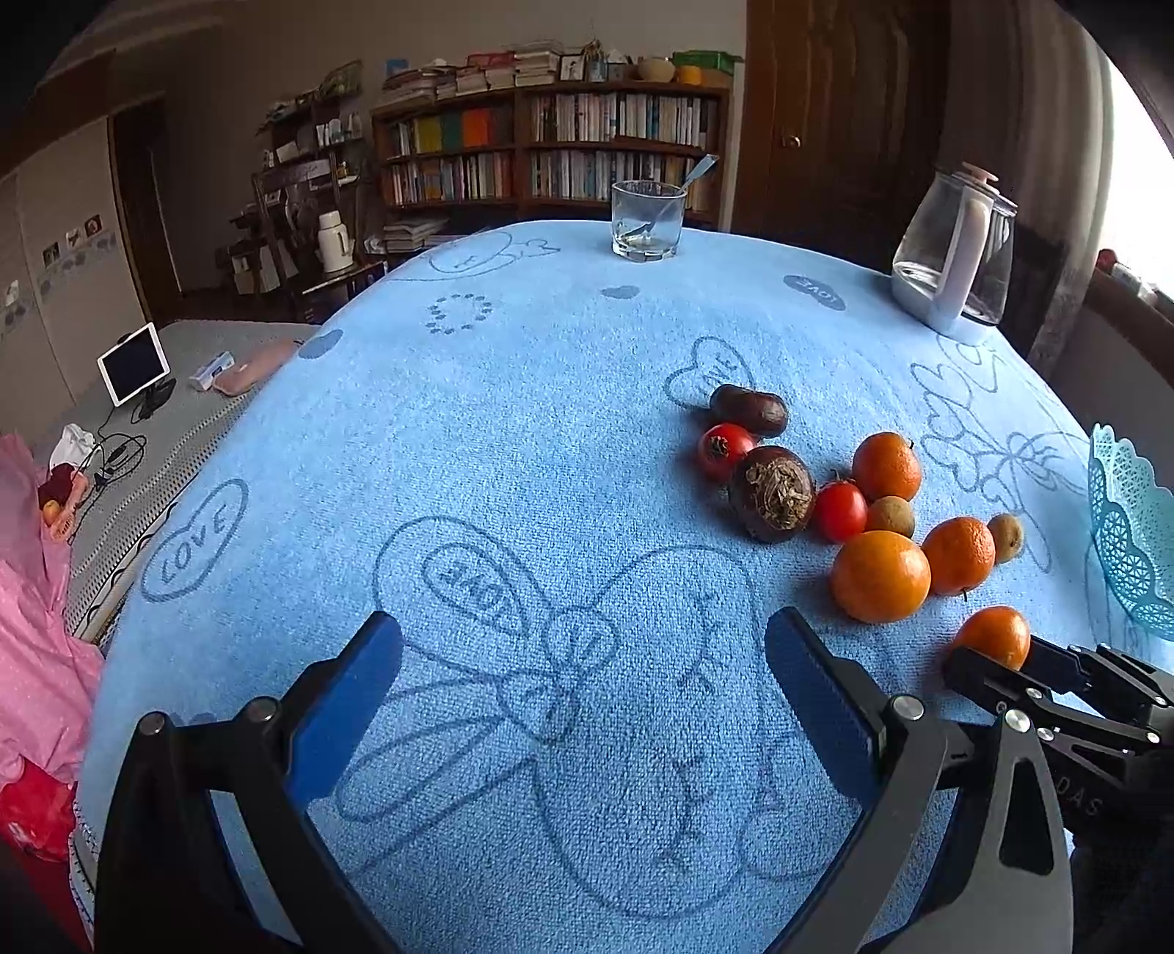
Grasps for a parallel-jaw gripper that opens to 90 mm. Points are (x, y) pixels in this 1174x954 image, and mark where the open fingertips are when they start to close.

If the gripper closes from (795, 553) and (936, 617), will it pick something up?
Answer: Yes

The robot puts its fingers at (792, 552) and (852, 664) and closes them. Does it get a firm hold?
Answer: No

